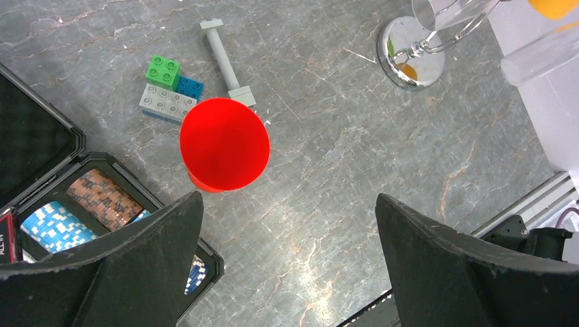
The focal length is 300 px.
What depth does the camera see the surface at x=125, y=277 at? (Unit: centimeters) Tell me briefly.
7.9 centimetres.
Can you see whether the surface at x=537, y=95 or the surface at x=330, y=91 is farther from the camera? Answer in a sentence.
I'd go with the surface at x=537, y=95.
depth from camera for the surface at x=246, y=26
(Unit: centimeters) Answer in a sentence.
The surface at x=246, y=26 sits about 46.7 centimetres away.
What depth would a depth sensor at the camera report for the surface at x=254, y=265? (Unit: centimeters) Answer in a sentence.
That's 42.2 centimetres.
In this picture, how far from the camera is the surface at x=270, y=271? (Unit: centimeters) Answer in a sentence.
That's 42.8 centimetres.
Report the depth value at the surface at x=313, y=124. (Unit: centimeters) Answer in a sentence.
It's roughly 48.2 centimetres from the lens.
